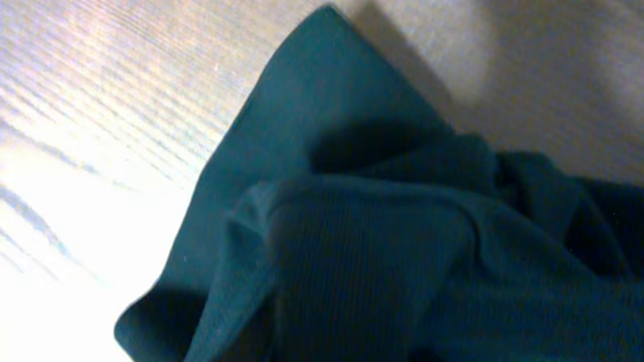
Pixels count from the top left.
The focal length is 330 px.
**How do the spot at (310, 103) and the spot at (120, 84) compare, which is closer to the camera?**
The spot at (310, 103)

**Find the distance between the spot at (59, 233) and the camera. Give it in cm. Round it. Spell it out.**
Twenty centimetres

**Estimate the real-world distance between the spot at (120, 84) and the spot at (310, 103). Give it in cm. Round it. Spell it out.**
Eleven centimetres

